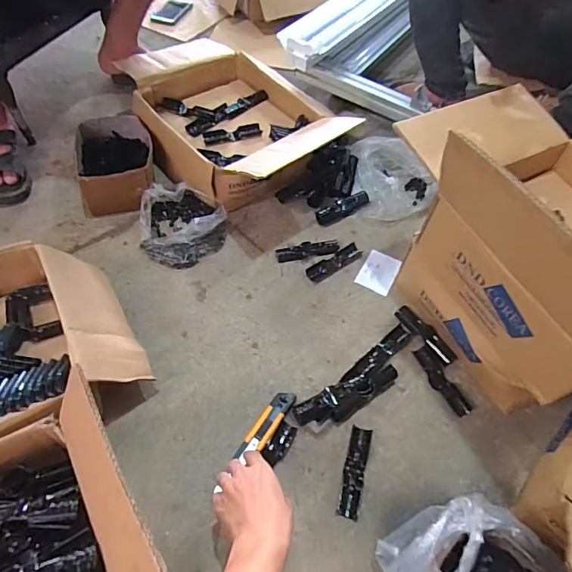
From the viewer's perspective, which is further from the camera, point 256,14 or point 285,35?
point 256,14

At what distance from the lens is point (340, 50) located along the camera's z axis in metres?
1.111

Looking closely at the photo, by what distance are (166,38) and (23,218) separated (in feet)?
2.509

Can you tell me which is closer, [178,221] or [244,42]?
[178,221]

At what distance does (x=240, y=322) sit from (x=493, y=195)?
0.464 meters

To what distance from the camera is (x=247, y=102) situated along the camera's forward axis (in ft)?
3.450

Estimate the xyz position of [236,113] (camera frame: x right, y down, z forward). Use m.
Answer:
(-0.114, -0.397, 1.050)

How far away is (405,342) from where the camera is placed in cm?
80.3

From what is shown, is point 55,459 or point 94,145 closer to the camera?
point 55,459

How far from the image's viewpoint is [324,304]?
0.851 metres

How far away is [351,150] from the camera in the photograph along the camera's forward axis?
1062 mm

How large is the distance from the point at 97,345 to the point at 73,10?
857 millimetres

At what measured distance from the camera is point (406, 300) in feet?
2.842

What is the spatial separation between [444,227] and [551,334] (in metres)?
0.204

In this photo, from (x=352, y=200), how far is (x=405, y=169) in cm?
17.0

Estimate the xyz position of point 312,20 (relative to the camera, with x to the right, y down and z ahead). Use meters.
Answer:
(0.064, -0.631, 1.080)

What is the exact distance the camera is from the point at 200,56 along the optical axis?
3.583 feet

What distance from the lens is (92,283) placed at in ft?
2.473

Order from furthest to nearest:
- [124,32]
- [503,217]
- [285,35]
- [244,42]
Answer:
[244,42]
[124,32]
[285,35]
[503,217]

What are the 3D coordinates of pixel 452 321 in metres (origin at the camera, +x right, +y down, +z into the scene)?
(0.270, 0.058, 0.738)

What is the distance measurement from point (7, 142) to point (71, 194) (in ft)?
0.562

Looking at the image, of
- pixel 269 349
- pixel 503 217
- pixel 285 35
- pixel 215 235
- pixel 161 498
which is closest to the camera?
pixel 503 217

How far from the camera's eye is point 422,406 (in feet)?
2.431
